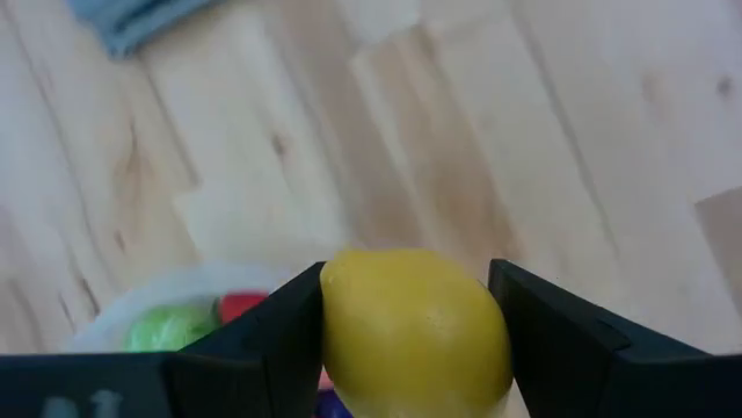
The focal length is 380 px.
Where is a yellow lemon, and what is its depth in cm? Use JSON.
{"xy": [416, 331], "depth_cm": 7.5}
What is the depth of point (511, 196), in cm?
20.2
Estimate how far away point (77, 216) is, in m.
0.235
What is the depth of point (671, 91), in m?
0.189
